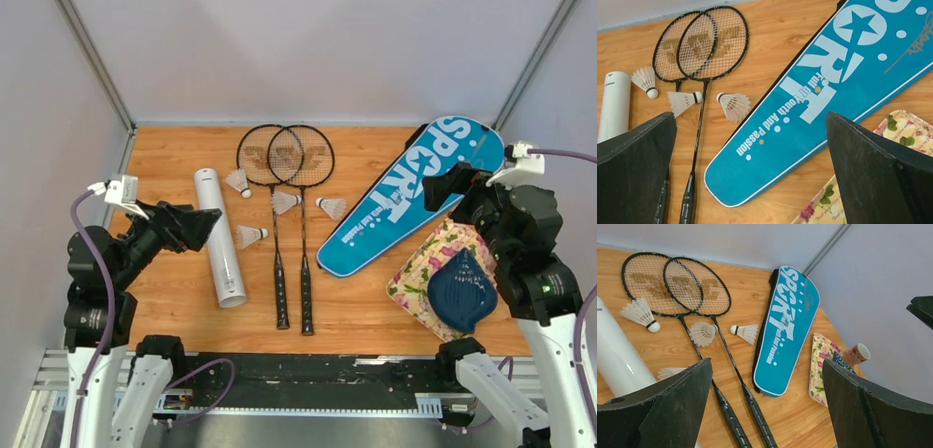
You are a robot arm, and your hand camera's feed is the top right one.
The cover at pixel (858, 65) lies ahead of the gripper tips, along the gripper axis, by 0.269 metres.
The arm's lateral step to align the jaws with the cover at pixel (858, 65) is 0.215 metres right.
